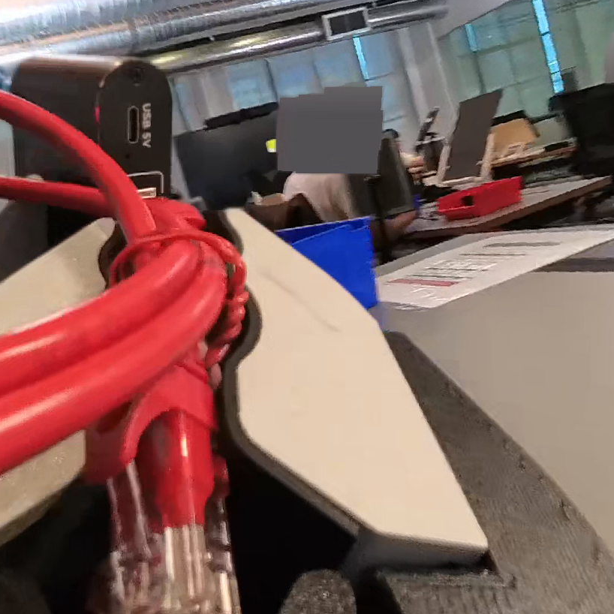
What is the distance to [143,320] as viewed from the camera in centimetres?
7.5

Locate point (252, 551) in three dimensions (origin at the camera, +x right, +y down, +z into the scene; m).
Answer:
(-0.007, 0.029, 0.075)

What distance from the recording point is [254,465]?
7.4 centimetres

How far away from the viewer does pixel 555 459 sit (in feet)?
1.123

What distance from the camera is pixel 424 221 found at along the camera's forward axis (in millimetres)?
2922

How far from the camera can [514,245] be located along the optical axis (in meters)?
0.867

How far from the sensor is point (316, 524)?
0.230 ft

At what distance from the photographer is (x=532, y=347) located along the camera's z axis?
1.628ft

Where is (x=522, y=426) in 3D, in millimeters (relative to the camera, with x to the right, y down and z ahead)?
(113, 64, 380)

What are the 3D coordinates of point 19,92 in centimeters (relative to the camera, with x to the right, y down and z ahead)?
(-8.2, -6.1, 15.4)

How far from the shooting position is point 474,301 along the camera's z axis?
656mm

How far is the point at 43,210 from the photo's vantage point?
0.490 ft
